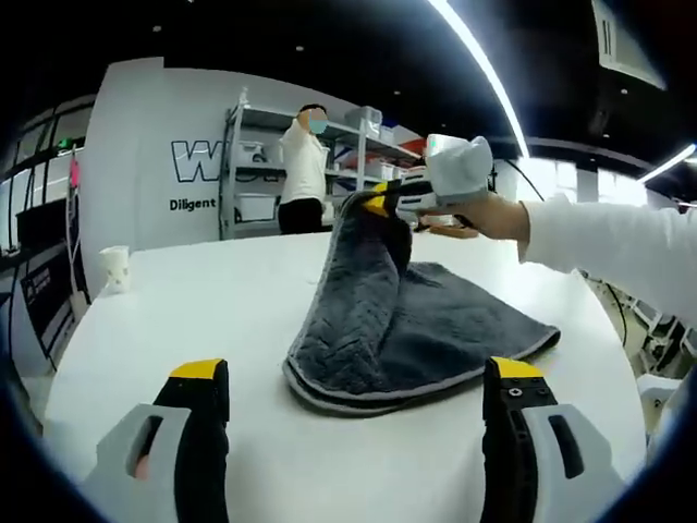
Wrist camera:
Question: Depth of the white table at [196, 305] from the viewer?
a: 15 centimeters b: 29 centimeters c: 55 centimeters d: 8 centimeters
Answer: b: 29 centimeters

Question: how far away is the surface at [451, 323] from the camera in this shot
a: 27 centimeters b: 16 centimeters c: 48 centimeters d: 84 centimeters
Answer: a: 27 centimeters

Question: Looking at this photo, would you say the surface at [338, 320] is nearer to the camera than the surface at [467, 125]?
a: Yes b: No
Answer: a: Yes

Question: Tell me which of the surface at [347, 193] and the surface at [235, 247] is more distant from the lens.
a: the surface at [347, 193] b: the surface at [235, 247]
Answer: a: the surface at [347, 193]

Question: If I'm looking through this camera, how far away is the surface at [320, 104]?
a: 276 centimeters b: 96 centimeters c: 57 centimeters d: 163 centimeters
Answer: a: 276 centimeters

